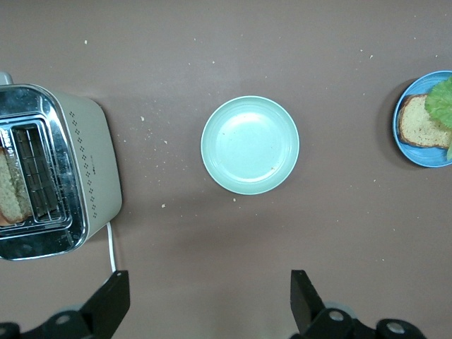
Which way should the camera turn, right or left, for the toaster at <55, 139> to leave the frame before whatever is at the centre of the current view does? Right
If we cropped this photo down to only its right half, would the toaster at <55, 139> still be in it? No
